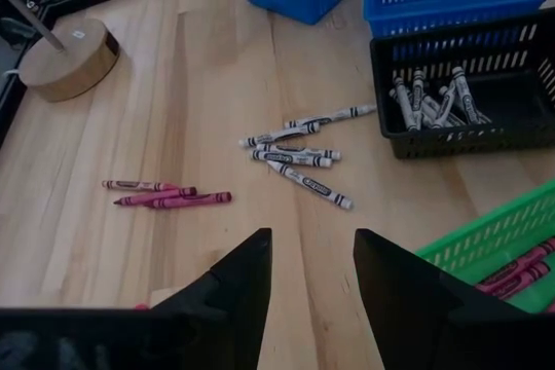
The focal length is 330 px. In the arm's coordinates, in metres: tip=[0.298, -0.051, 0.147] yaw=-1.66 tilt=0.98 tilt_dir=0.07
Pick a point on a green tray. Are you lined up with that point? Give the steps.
Green tray: at (528, 235)
Going straight down, the gripper lands at: (351, 336)
Gap right in the image ≈ 0.129 m
Gap up in the image ≈ 0.058 m
Image right, in the arm's axes = (cos(yaw), sin(yaw)) = (cos(-1.66), sin(-1.66)) = (-0.089, -0.996)
Image up, in the arm's axes = (-sin(yaw), cos(yaw)) = (0.996, -0.089)
Move = gap right × image right + gap up × image up = 0.129 × (-0.089, -0.996) + 0.058 × (0.996, -0.089) = (0.046, -0.134) m
New position = tip + move = (0.298, -0.051) + (0.046, -0.134) = (0.344, -0.185) m
Length of the move = √(0.046² + (-0.134)²) = 0.142 m
Lined up (within 0.02 m)? 0.142 ≥ 0.02, so no
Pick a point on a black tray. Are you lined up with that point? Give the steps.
Black tray: at (489, 131)
Going straight down, the gripper lands at: (351, 336)
Gap right in the image ≈ 0.115 m
Gap up in the image ≈ 0.122 m
Image right, in the arm's axes = (cos(yaw), sin(yaw)) = (cos(-1.66), sin(-1.66)) = (-0.089, -0.996)
Image up, in the arm's axes = (-sin(yaw), cos(yaw)) = (0.996, -0.089)
Move = gap right × image right + gap up × image up = 0.115 × (-0.089, -0.996) + 0.122 × (0.996, -0.089) = (0.111, -0.125) m
New position = tip + move = (0.298, -0.051) + (0.111, -0.125) = (0.409, -0.176) m
Length of the move = √(0.111² + (-0.125)²) = 0.167 m
Lined up (within 0.02 m)? 0.167 ≥ 0.02, so no
